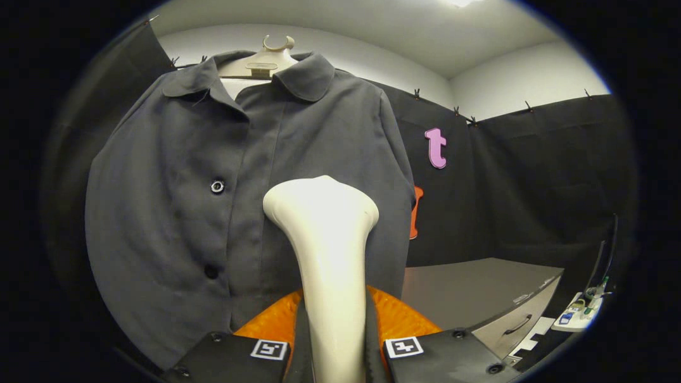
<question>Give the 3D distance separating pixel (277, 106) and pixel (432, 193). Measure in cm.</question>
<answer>107.6 cm</answer>
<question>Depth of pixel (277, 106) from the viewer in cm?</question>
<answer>23.3 cm</answer>
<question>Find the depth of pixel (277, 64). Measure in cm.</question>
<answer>26.6 cm</answer>
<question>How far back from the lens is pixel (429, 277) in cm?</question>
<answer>42.2 cm</answer>
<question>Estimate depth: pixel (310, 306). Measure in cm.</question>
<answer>9.7 cm</answer>
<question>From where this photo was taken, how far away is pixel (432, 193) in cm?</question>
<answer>111.2 cm</answer>
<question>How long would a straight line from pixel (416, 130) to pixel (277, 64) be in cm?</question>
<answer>105.7 cm</answer>
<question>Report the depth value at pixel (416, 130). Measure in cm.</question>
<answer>114.4 cm</answer>
